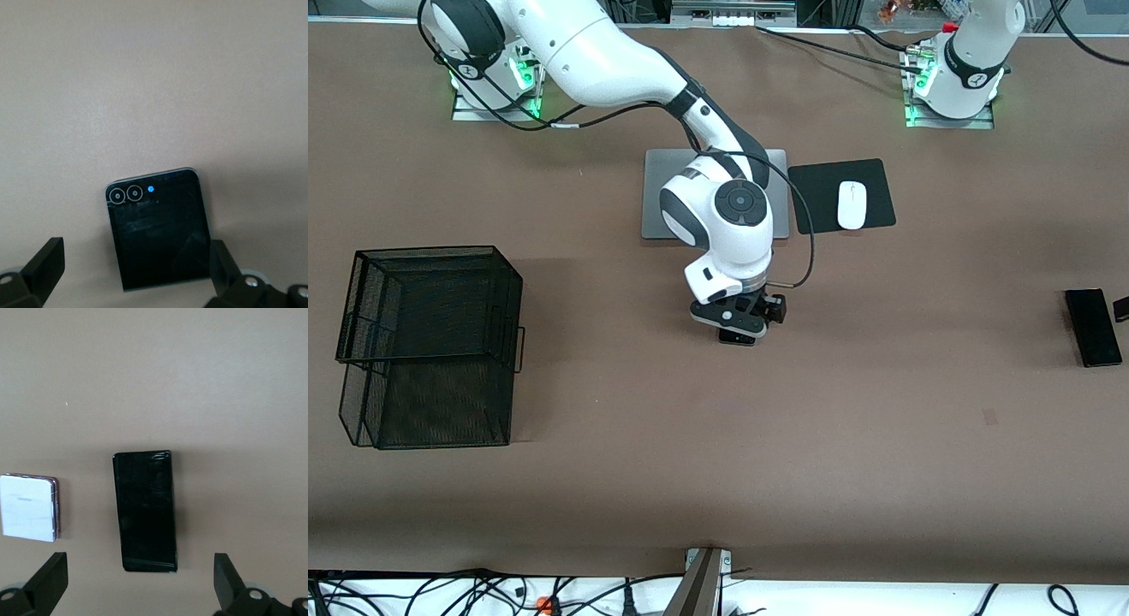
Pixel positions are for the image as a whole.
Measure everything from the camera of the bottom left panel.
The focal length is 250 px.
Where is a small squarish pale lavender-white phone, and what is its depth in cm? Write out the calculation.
Pixel: (28, 507)
Opposite edges: (28, 475), (28, 539)
Apparent size = 539 - 475 = 64 px
Real size ~ 8.8 cm
Distance from the camera = focal length * real size / apparent size = 250 * 8.8 / 64 = 34.4 cm
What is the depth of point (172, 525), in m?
0.301
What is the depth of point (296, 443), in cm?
28.3
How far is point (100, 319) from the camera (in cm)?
28.2
